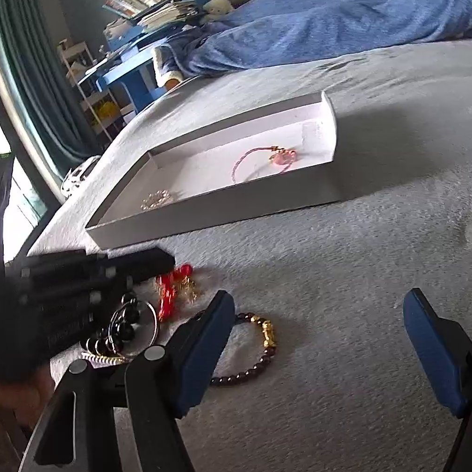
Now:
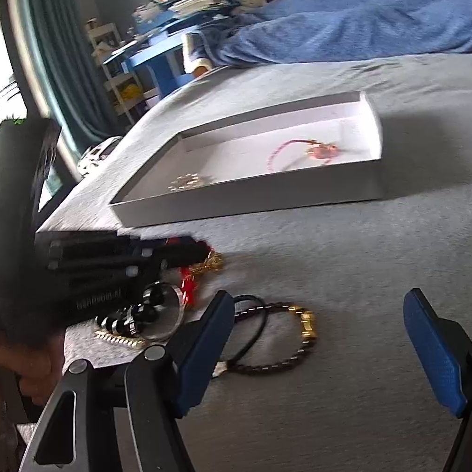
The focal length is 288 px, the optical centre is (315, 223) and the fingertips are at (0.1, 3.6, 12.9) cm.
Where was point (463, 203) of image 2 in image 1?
[424, 197]
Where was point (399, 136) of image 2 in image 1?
[361, 133]
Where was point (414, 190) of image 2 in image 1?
[373, 188]
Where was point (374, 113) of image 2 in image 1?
[332, 113]
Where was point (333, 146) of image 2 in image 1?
[293, 151]
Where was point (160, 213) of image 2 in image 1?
[133, 234]
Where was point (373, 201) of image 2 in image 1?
[332, 204]
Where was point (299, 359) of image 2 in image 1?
[260, 368]
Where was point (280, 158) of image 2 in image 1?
[243, 168]
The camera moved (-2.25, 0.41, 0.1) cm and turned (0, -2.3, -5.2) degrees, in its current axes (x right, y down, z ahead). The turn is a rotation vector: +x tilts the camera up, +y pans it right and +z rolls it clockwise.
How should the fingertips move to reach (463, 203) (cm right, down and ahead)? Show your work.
Match in image 1: (424, 197)
Lens distortion: too large to triangulate
Depth by eye ≈ 20.4 cm
Right of the camera ≈ 11.5 cm
Down from the camera ≈ -1.6 cm
From the fingertips = (right, down, depth) - fingertips = (11.5, -1.6, 20.4) - (0.1, 3.6, 12.9) = (11.4, -5.2, 7.5) cm
Between the fingers? no
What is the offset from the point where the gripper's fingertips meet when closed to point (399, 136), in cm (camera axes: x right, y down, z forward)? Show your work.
Match in image 1: (361, 133)
Lens distortion: too large to triangulate
Depth by eye ≈ 31.0 cm
Right of the camera ≈ 9.6 cm
Down from the camera ≈ -10.0 cm
From the fingertips = (right, down, depth) - fingertips = (9.6, -10.0, 31.0) - (0.1, 3.6, 12.9) = (9.5, -13.6, 18.1) cm
Between the fingers? no
